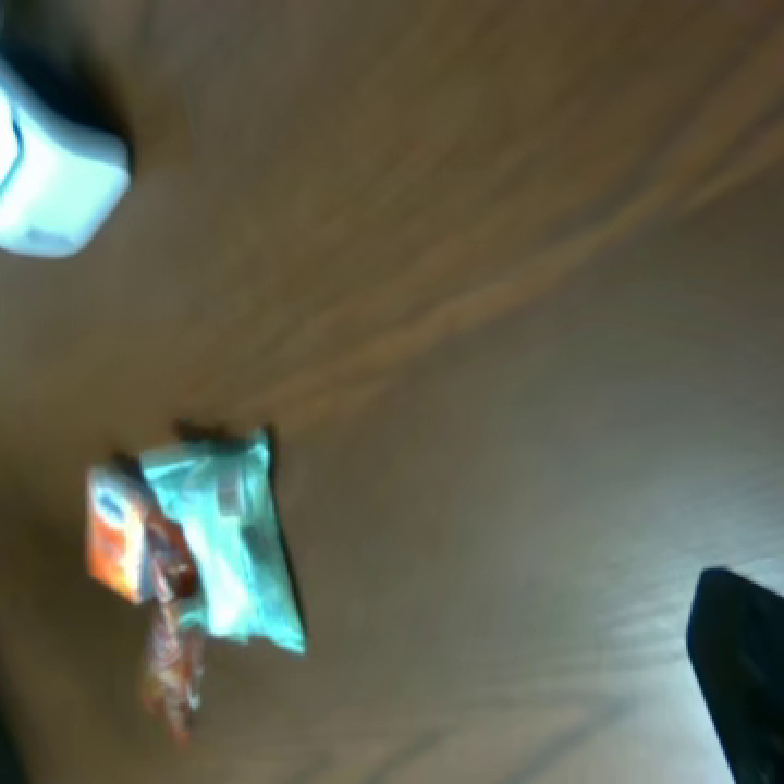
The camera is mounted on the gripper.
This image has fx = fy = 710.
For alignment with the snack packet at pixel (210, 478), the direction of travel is left.
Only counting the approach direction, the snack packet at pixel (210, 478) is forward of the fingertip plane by 27.1 centimetres.
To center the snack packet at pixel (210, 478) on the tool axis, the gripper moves 5.9 centimetres to the left and 14.0 centimetres down.
